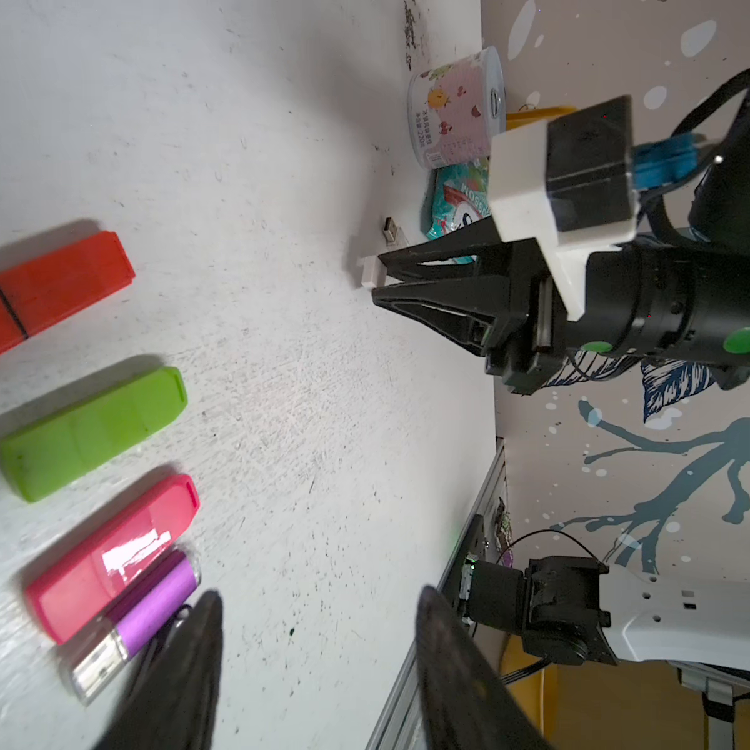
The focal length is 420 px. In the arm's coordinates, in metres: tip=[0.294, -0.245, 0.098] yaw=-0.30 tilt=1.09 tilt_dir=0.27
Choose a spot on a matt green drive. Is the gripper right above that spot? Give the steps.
Matt green drive: at (52, 451)
Where the gripper would land: (121, 541)
Offset right in the picture ≈ -0.022 m
Offset up in the picture ≈ 0.030 m
Picture right, in the arm's axes = (cos(yaw), sin(yaw)) = (cos(-0.30), sin(-0.30)) = (0.955, -0.296)
Picture up, in the arm's axes = (-sin(yaw), cos(yaw)) = (0.296, 0.955)
Move = offset right × picture right + offset up × picture up = -0.022 × (0.955, -0.296) + 0.030 × (0.296, 0.955) = (-0.012, 0.035) m
Goal = tip + move = (0.294, -0.245) + (-0.012, 0.035) = (0.282, -0.210) m
Length of the move = √((-0.012)² + 0.035²) = 0.037 m
Lined up (within 0.02 m)? 0.037 ≥ 0.02, so no
